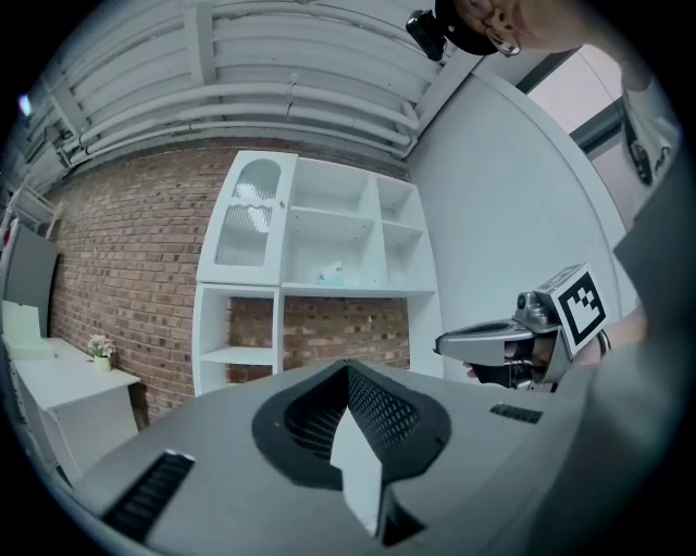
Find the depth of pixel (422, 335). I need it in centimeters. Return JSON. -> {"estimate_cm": 80.8}
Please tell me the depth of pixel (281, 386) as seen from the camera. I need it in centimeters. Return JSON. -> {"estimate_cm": 6.9}
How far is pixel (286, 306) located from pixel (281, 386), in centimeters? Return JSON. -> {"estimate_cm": 79.5}
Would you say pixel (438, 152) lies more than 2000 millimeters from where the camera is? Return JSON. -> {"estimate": false}
